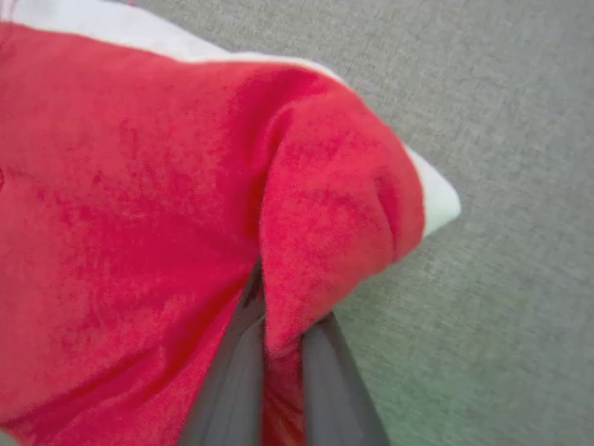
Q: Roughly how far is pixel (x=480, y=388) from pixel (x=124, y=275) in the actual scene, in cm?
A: Approx. 13.6 centimetres
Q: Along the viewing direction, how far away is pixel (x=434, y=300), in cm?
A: Approx. 10.3 centimetres
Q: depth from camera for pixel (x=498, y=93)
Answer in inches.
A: Approx. 4.6 inches
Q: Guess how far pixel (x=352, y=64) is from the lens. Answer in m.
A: Approx. 0.125 metres
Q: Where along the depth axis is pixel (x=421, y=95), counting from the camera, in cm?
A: Approx. 11.9 centimetres
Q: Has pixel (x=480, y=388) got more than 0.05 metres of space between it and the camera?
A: Yep
